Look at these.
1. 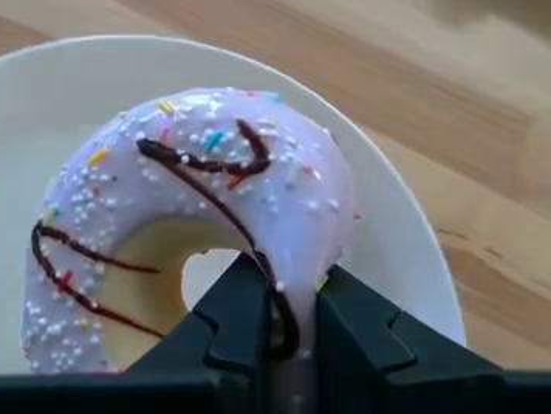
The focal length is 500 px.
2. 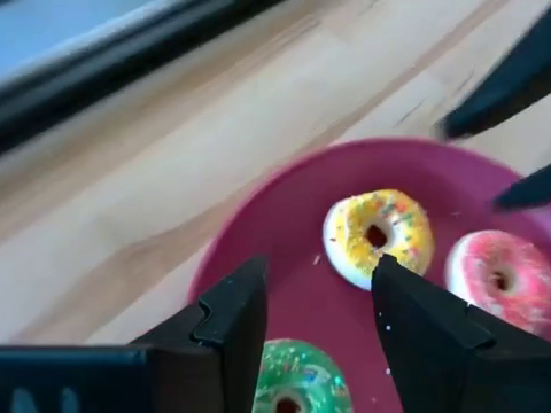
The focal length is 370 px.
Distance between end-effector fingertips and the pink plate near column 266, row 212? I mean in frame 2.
~55 millimeters.
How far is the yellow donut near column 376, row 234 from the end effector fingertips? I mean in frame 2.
~65 millimeters.
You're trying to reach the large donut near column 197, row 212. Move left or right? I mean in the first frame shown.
Left.
